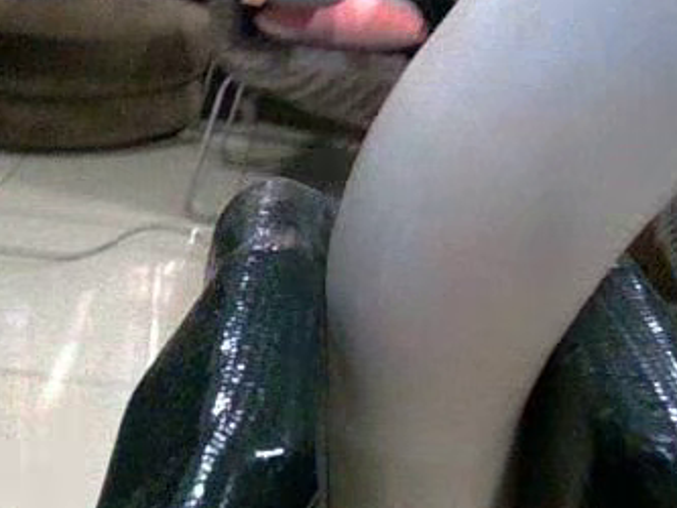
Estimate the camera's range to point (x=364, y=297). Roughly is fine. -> 7 cm
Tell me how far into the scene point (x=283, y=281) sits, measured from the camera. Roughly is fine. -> 7 cm
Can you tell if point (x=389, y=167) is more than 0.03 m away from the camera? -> yes
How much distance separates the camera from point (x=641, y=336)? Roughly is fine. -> 7 cm
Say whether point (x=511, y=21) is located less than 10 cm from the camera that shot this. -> yes
